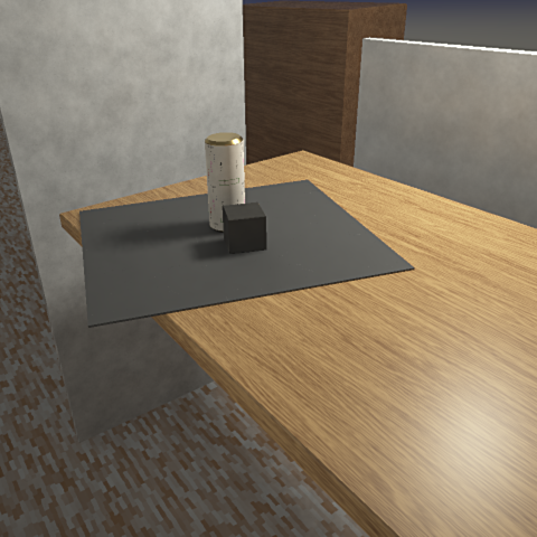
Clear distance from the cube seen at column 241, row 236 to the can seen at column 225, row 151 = 0.013m
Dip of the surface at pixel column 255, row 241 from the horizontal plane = 90 deg
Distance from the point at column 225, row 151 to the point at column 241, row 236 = 0.116m
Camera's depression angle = 29 deg
